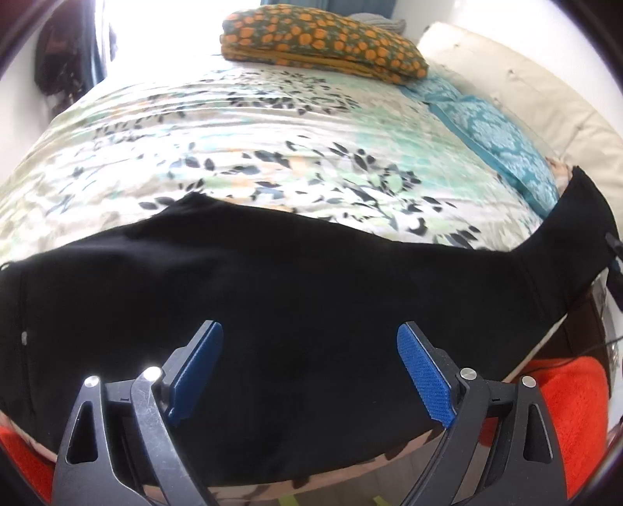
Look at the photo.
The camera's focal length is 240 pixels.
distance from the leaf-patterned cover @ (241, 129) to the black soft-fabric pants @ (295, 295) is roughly 33 centimeters
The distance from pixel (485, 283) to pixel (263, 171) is 34 centimeters.
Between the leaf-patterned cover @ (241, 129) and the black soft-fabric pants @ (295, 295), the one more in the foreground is the black soft-fabric pants.
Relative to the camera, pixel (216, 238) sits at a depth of 20 centimeters.
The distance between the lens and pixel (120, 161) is 27 centimeters.
